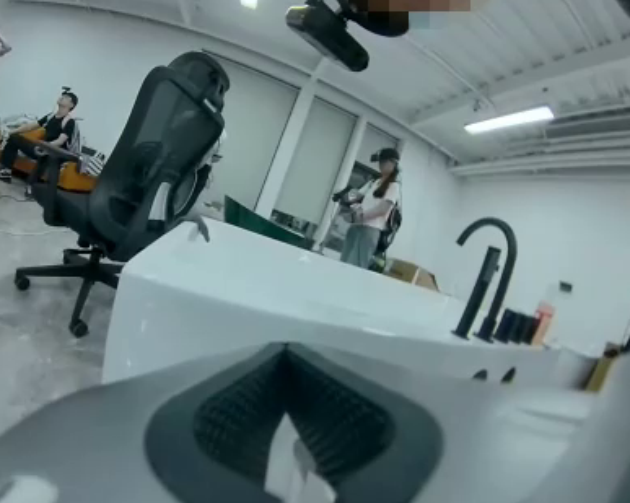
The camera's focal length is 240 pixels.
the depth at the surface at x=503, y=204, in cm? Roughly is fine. 334 centimeters
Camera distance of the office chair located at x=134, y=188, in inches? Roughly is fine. 28 inches
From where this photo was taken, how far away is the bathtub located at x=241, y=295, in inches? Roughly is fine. 11 inches
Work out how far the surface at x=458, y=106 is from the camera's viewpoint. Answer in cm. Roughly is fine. 256 centimeters
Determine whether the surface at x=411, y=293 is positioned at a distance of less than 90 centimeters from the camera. nope
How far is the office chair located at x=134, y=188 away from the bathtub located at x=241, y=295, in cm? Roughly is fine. 74 centimeters
